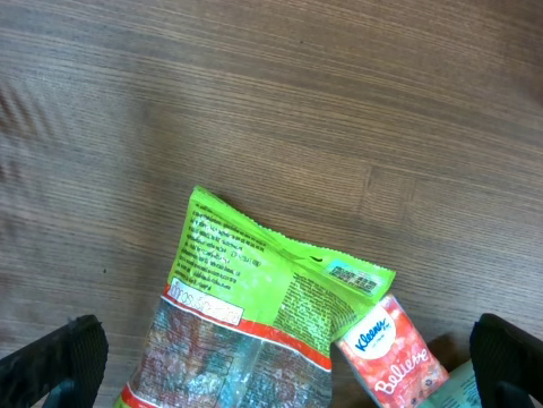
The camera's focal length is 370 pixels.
From the end effector fingertips to the green plastic snack packet seen at x=265, y=296 it is 13cm.
